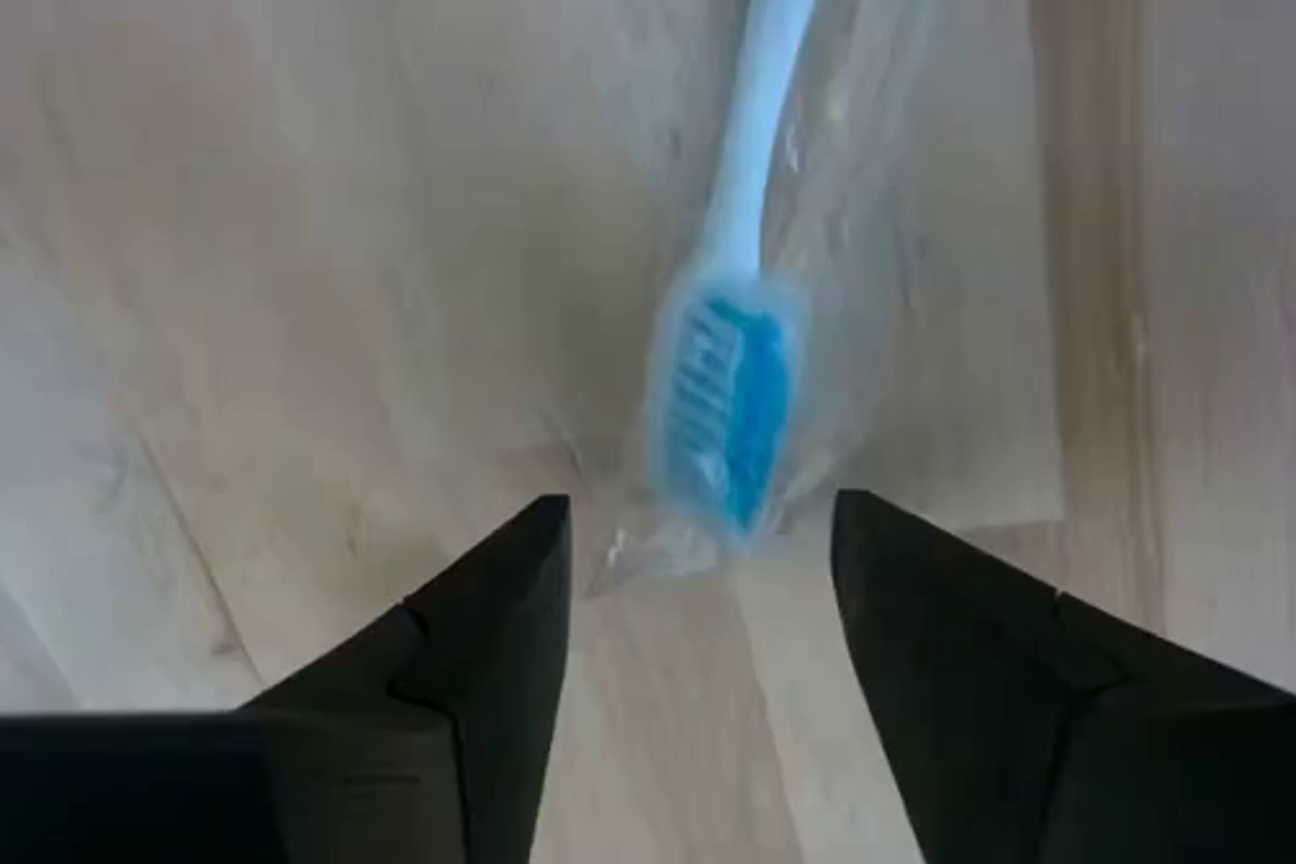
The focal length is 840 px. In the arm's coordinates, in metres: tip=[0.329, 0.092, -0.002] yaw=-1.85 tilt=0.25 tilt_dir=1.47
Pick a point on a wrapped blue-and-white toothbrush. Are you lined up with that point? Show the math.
Wrapped blue-and-white toothbrush: pixel (726, 389)
Where the gripper would land: (724, 522)
Offset right in the picture ~ 0.000 m
Offset up in the picture ~ 0.020 m
Picture right, in the arm's axes = (cos(yaw), sin(yaw)) = (cos(-1.85), sin(-1.85)) = (-0.276, -0.961)
Picture up, in the arm's axes = (-sin(yaw), cos(yaw)) = (0.961, -0.276)
Move = offset right * picture right + offset up * picture up = 0.000 * (-0.276, -0.961) + 0.020 * (0.961, -0.276) = (0.019, -0.006) m
New position = tip + move = (0.329, 0.092) + (0.019, -0.006) = (0.348, 0.086) m
Length of the move = sqrt(0.019**2 + (-0.006)**2) = 0.01992 m
Lined up (within 0.02 m)? 0.01992 < 0.02, so yes
